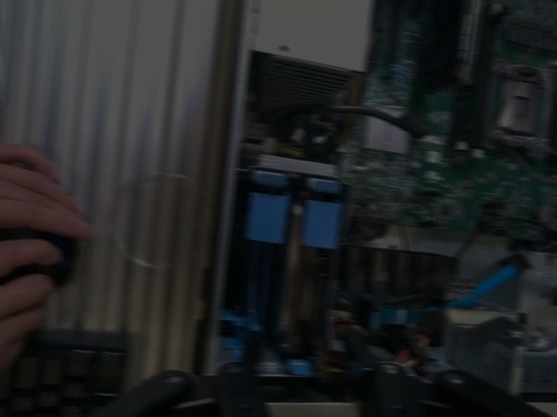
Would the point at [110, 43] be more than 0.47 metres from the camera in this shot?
Nope.
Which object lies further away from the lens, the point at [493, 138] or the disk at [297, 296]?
The point at [493, 138].
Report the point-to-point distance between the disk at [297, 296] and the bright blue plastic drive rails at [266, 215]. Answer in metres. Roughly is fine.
0.05 metres.
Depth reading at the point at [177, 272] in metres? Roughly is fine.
0.34 metres.
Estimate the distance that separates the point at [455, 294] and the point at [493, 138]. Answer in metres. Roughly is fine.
0.17 metres.
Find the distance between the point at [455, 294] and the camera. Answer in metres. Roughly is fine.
0.34 metres.
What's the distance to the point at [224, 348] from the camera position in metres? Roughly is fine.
0.21 metres.
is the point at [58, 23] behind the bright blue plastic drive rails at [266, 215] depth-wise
Yep.
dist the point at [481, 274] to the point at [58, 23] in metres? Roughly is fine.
0.46 metres.
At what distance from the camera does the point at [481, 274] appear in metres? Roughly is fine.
0.33 metres.
